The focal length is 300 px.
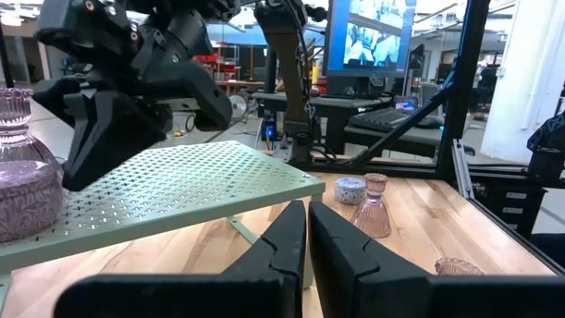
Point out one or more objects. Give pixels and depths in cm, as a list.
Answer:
- cup (19, 191): 19.2 cm
- holder (4, 121): 23.5 cm

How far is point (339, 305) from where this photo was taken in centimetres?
7.1

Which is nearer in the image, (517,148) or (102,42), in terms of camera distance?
(102,42)

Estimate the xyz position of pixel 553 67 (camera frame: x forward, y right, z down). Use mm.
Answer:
(2827, 2557, -860)

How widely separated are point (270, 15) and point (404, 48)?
778 mm

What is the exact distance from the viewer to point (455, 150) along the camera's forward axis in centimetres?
71.0

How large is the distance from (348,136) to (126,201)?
0.837 m

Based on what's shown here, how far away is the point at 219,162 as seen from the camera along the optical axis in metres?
0.339

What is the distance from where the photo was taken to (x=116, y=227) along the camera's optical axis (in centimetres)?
20.9

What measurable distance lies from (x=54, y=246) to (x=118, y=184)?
0.092 m

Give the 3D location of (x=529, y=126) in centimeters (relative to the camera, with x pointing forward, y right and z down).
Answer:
(300.2, 248.3, -33.0)

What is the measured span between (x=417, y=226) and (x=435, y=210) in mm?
81

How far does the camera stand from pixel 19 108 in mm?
242

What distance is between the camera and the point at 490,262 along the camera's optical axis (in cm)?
42.5

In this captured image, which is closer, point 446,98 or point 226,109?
point 226,109

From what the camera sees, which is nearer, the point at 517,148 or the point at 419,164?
the point at 419,164

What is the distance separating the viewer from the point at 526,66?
2944mm

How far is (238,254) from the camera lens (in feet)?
1.341
